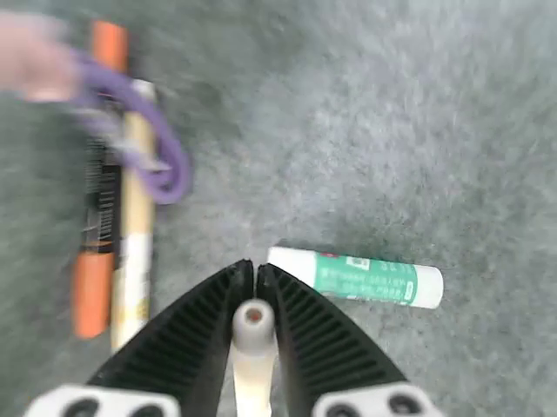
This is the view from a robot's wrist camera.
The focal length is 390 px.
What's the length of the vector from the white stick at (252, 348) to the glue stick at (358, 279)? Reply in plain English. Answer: Around 8.0 centimeters, point to point.
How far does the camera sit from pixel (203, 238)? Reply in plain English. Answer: It's about 19.3 centimeters away.
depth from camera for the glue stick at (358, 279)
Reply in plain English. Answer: About 18.1 centimeters.
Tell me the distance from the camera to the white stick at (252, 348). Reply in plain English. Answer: That's 11.4 centimeters.
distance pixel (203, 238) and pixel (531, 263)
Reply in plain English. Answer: Somewhere around 17.1 centimeters.
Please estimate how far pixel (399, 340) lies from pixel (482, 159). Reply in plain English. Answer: I get 10.2 centimeters.
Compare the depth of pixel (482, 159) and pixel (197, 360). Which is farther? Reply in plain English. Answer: The farther one is pixel (482, 159).
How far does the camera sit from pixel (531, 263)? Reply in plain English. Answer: The camera is 20.7 centimeters from pixel (531, 263).
